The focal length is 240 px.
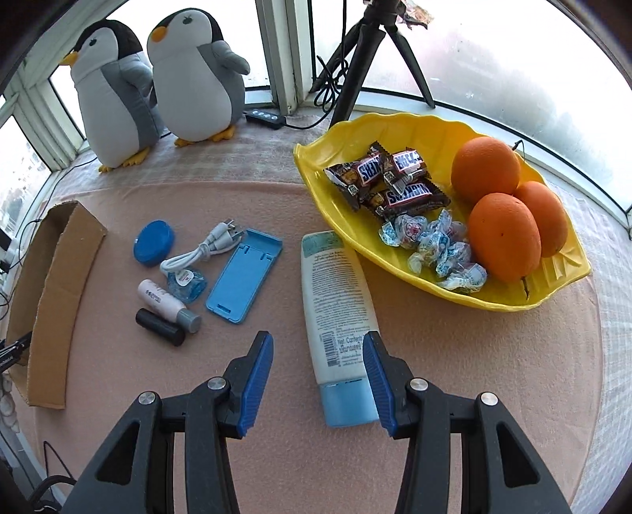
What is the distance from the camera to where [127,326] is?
181 mm

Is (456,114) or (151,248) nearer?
(151,248)

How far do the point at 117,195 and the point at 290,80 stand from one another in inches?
11.89

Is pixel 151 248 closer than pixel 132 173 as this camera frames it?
Yes

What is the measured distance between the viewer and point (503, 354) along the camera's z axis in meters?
0.154

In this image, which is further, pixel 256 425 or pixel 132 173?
pixel 132 173

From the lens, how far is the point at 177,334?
0.165 meters

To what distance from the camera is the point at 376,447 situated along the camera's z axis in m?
0.137

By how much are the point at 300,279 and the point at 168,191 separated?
0.207 metres

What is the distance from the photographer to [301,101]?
0.962ft

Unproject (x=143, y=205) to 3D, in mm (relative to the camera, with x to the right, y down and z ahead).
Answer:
(-220, -87, 244)

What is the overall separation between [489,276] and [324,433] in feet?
0.561

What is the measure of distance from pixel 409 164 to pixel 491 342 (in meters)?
0.170

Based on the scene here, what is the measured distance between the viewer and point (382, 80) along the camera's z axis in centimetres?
27.5

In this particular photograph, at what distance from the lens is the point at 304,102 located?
0.296m

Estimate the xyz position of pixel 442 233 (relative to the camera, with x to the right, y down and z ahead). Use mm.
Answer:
(95, -31, 167)

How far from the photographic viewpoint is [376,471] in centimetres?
12.9
